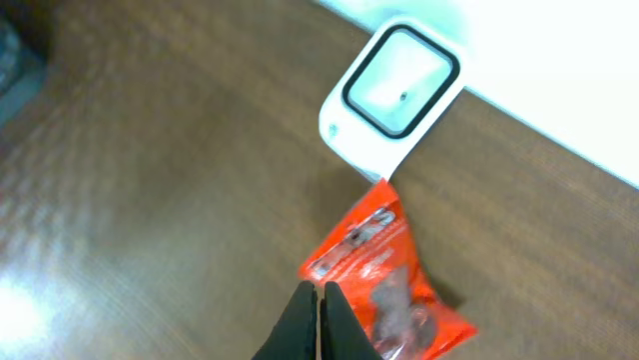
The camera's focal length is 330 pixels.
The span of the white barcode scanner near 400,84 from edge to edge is 9 cm.
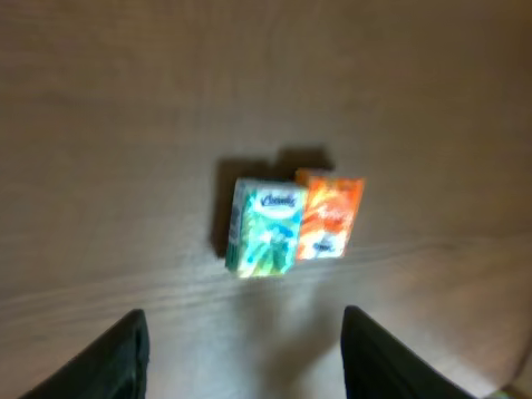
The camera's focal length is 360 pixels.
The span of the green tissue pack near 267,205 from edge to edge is 5 cm.
